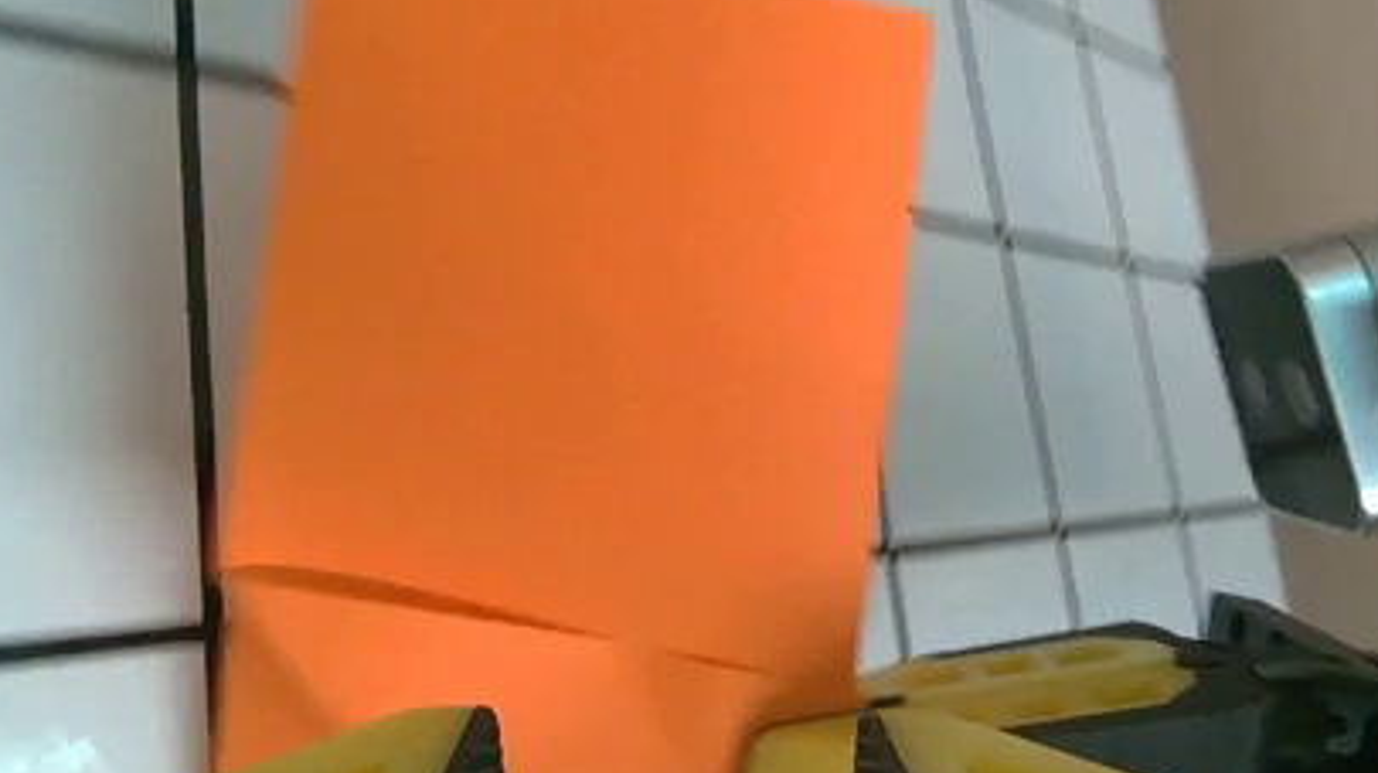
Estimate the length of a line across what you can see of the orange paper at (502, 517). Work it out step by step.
True size ≈ 9.1 cm
Edge pixels: (232, 482), (867, 565)
Size in the image = sqrt((867 - 232)^2 + (565 - 482)^2) = 640 px
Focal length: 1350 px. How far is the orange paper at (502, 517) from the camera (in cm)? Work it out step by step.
Distance = focal length * true size / size in the image = 1350 * 9.1 / 640 = 19.2 cm
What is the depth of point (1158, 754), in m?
0.170
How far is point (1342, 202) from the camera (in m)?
0.628
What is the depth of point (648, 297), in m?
0.190
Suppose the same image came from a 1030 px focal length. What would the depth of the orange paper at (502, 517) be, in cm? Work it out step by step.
Distance = focal length * true size / size in the image = 1030 * 9.1 / 640 = 14.6 cm
